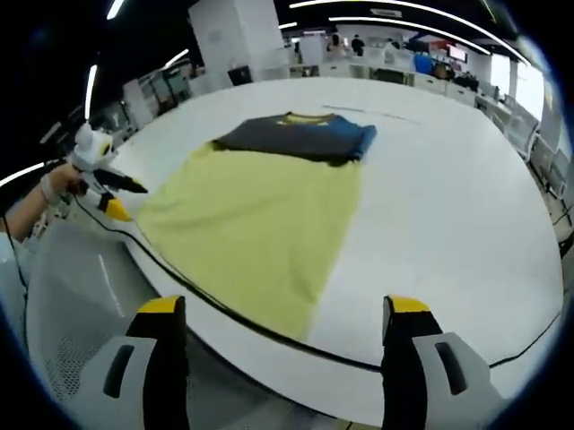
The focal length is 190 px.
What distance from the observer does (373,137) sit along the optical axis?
31.4 cm

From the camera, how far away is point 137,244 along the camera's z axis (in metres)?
0.249

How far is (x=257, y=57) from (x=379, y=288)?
10.251 feet

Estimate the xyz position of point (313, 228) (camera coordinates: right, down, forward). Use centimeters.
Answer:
(3.2, 1.5, 20.6)

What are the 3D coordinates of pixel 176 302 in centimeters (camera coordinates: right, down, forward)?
(-6.2, 5.0, 8.9)

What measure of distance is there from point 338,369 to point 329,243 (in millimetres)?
124

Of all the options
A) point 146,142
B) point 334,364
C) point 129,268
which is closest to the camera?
point 334,364

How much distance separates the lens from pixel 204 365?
0.131 m

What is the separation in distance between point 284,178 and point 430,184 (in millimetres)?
222

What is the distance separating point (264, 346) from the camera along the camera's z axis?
13.5 cm

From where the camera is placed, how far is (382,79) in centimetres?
218.8

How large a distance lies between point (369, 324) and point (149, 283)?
26.7cm

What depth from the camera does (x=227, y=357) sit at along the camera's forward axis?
0.426 feet

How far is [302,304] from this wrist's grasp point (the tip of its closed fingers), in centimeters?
3.5

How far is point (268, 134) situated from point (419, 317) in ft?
1.318

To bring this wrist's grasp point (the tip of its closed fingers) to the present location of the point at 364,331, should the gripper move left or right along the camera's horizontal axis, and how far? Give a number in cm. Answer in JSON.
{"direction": "right", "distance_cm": 5.6}

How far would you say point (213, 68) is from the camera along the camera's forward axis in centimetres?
233.2

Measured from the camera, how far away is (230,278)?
0.604 ft

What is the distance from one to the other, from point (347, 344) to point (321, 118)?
1.441 feet

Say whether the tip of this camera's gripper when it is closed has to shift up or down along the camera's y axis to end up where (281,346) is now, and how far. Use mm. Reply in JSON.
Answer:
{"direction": "down", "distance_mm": 55}

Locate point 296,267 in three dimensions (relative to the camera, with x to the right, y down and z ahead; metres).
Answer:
(0.012, 0.051, 0.180)

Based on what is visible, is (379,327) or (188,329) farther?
(188,329)

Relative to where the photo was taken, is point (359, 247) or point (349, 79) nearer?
point (359, 247)

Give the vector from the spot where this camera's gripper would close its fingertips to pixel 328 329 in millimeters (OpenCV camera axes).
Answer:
(26, 40, 7)

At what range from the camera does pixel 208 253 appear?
210mm

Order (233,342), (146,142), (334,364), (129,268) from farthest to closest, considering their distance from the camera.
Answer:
(146,142) > (129,268) > (233,342) > (334,364)
